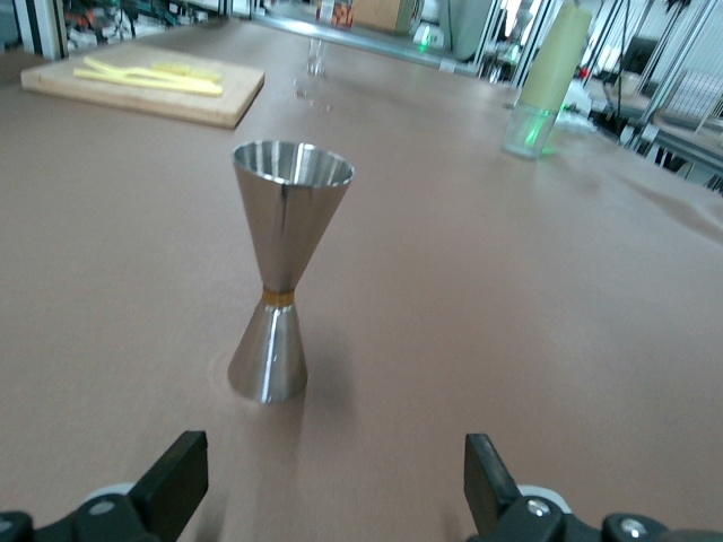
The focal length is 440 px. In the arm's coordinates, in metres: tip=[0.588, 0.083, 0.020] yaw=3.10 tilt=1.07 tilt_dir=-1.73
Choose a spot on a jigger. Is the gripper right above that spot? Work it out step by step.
Jigger: at (282, 272)
Spot straight below the gripper: (325, 489)
Error right in the picture ≈ -0.031 m
Error up in the picture ≈ 0.053 m
Picture right, in the arm's axes = (cos(yaw), sin(yaw)) = (cos(3.10), sin(3.10)) = (-0.999, 0.042)
Picture up, in the arm's axes = (-sin(yaw), cos(yaw)) = (-0.042, -0.999)
Move = error right × picture right + error up × picture up = -0.031 × (-0.999, 0.042) + 0.053 × (-0.042, -0.999) = (0.029, -0.054) m
New position = tip + move = (0.588, 0.083) + (0.029, -0.054) = (0.617, 0.029) m
Distance to move = √(0.029² + (-0.054)²) = 0.061 m
Lined up (within 0.02 m)? 0.061 ≥ 0.02, so no
